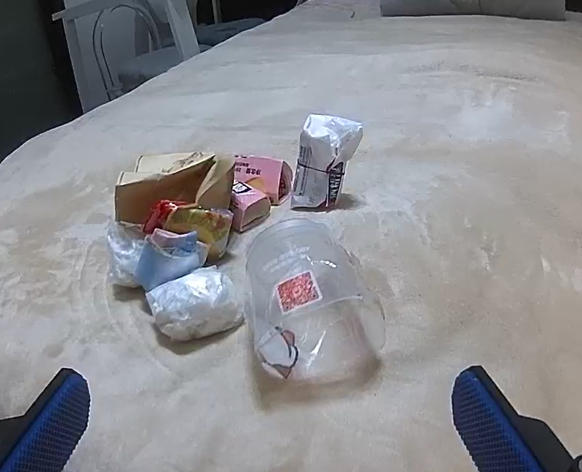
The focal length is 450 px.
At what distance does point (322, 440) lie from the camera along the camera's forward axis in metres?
0.220

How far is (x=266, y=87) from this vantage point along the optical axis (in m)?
0.685

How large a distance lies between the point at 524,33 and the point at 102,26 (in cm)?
145.8

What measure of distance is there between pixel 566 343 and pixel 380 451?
13.5cm

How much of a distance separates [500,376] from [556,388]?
3.6 centimetres

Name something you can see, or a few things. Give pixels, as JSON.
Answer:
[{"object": "clear cup", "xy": [310, 296]}]

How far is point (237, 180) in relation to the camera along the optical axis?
16.14 inches

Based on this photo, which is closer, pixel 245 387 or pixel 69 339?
pixel 245 387

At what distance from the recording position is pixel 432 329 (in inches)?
10.24

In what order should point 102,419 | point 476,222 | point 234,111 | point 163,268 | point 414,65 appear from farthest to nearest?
1. point 414,65
2. point 234,111
3. point 476,222
4. point 163,268
5. point 102,419

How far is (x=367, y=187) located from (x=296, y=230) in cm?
14.9

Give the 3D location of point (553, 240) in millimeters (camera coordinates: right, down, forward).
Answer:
(207, 2, 311)

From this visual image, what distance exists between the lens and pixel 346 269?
236 mm

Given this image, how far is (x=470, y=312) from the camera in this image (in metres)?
0.265

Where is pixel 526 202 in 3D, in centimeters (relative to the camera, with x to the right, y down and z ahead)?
(20.3, -3.0, 35.1)

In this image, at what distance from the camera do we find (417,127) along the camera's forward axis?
471 mm

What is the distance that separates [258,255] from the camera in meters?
0.258

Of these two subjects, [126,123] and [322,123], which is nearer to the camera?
[322,123]
